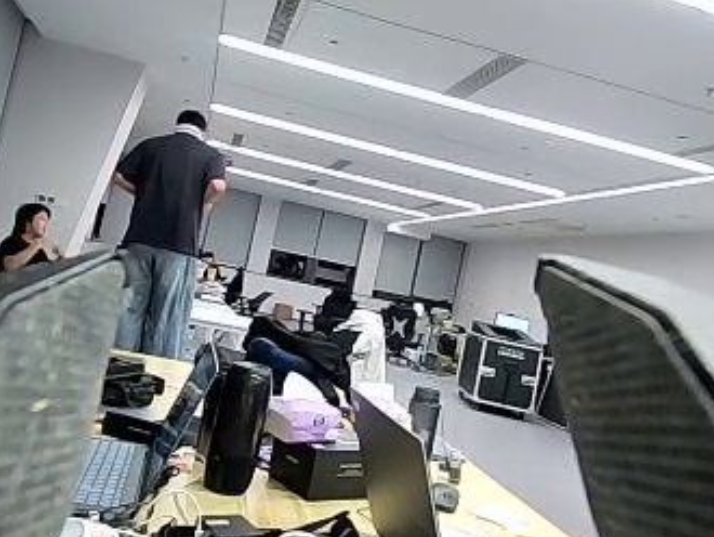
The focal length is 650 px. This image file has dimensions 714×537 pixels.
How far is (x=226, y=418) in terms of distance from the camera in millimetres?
1111

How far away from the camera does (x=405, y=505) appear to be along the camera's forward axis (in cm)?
87.5

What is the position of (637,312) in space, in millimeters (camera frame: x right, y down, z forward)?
(31, 5, 74)

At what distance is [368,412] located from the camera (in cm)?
103.9

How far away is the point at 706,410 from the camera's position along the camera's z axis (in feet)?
0.204

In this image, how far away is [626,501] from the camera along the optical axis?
0.075 meters

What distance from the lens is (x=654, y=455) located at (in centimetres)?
7.0

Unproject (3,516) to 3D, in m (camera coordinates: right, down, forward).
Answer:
(-0.036, 0.025, 0.067)

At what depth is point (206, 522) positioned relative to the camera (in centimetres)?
87.8

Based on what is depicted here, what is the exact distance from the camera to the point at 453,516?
1233 millimetres

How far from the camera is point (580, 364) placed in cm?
8.5
